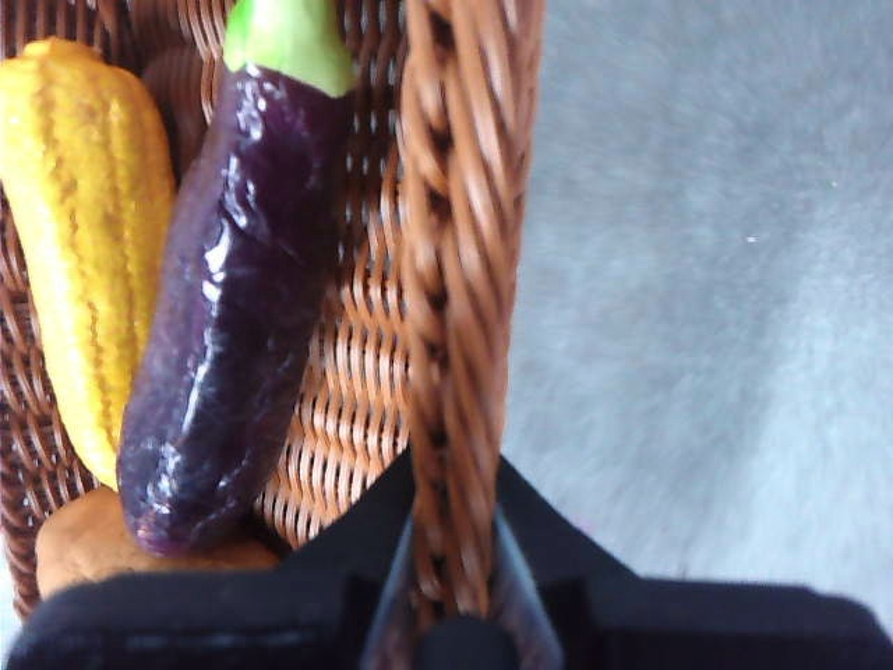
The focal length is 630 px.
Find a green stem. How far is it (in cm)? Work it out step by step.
Pixel: (289, 38)
Endpoints: (225, 48), (345, 48)
Apparent size = 345 - 225 = 120 px
Actual size ≈ 2.4 cm
Depth = focal length × actual size / apparent size = 630 × 2.4 / 120 = 12.6 cm
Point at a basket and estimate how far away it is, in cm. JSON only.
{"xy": [438, 341], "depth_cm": 9.6}
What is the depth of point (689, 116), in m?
0.199
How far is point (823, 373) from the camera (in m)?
0.193
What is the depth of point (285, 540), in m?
0.182
